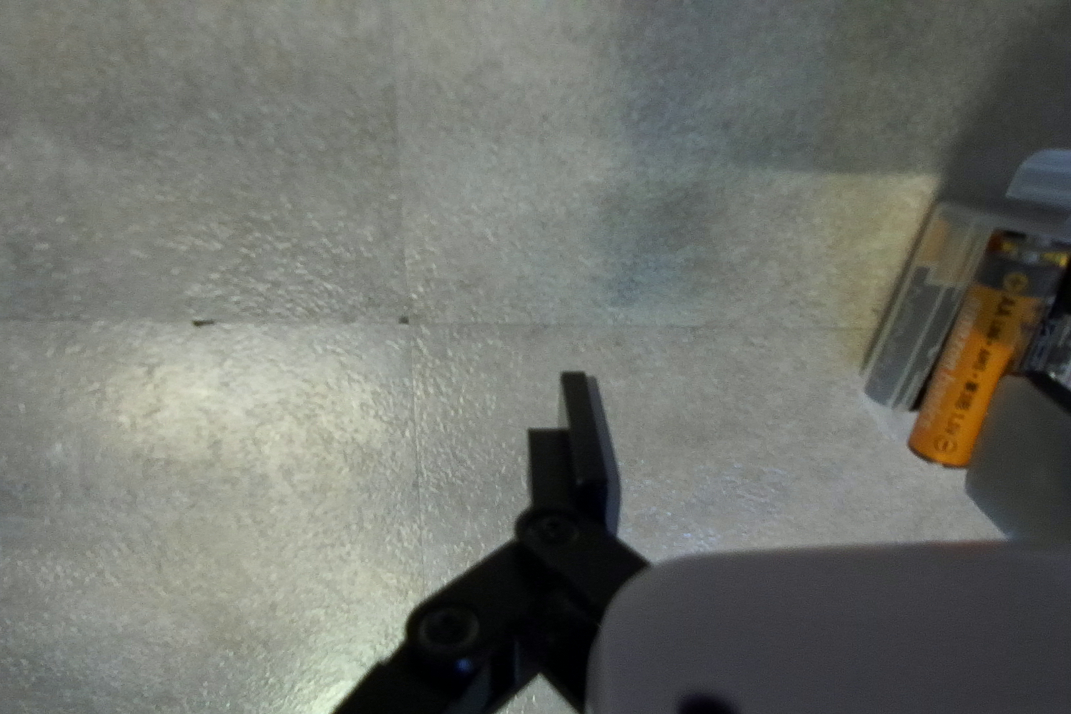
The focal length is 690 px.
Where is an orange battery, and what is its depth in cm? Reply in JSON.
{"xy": [1022, 268], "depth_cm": 15.0}
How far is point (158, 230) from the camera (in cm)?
17.1
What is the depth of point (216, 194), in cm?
16.6
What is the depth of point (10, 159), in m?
0.162
